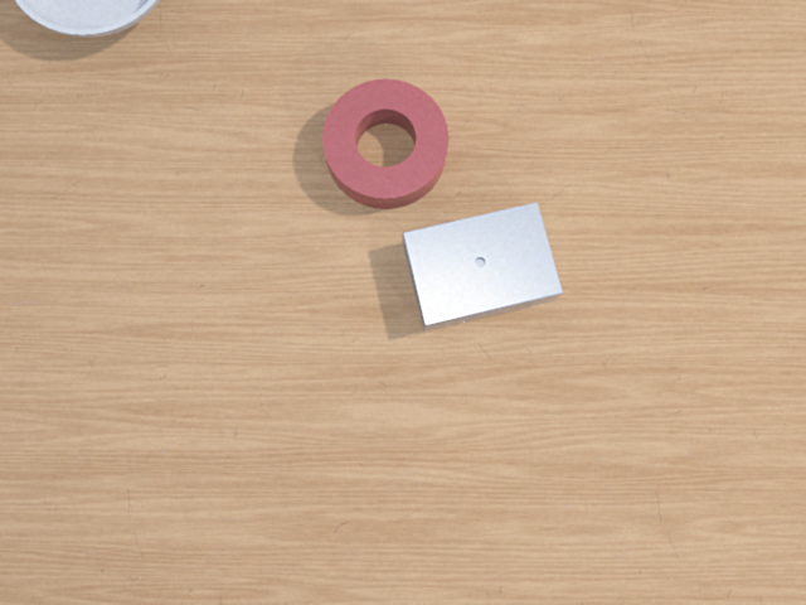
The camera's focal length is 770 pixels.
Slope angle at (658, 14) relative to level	0 deg
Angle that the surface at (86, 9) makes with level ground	0 deg
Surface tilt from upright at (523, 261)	90 deg
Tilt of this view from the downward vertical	10 deg
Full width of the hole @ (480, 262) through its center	0.2in
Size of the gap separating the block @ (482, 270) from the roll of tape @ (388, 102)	0.8in
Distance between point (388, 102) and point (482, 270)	4.0in
